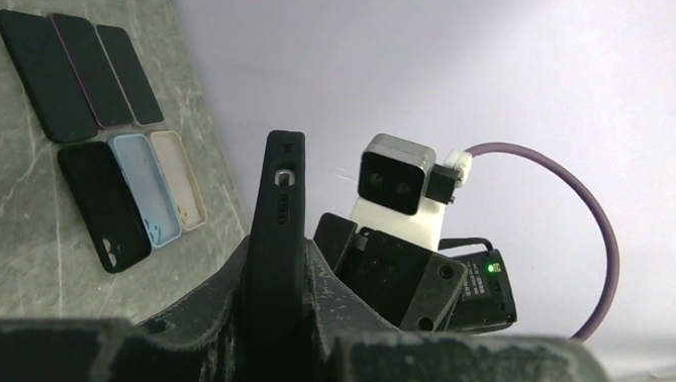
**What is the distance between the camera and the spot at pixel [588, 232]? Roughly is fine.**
The picture puts the spot at pixel [588, 232] at a depth of 80 cm.

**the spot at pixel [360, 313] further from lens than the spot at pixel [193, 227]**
nope

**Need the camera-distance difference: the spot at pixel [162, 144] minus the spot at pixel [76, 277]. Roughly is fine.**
The distance from the camera to the spot at pixel [162, 144] minus the distance to the spot at pixel [76, 277] comes out to 21 cm.

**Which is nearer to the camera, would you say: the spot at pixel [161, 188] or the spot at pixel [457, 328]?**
In the depth comparison of the spot at pixel [161, 188] and the spot at pixel [457, 328], the closer one is the spot at pixel [457, 328].

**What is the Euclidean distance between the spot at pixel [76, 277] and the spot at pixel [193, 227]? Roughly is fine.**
As the crow flies, the spot at pixel [76, 277] to the spot at pixel [193, 227] is 23 cm.

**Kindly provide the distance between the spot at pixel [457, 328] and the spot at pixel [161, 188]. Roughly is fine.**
In the real scene, the spot at pixel [457, 328] and the spot at pixel [161, 188] are separated by 45 cm, point to point.

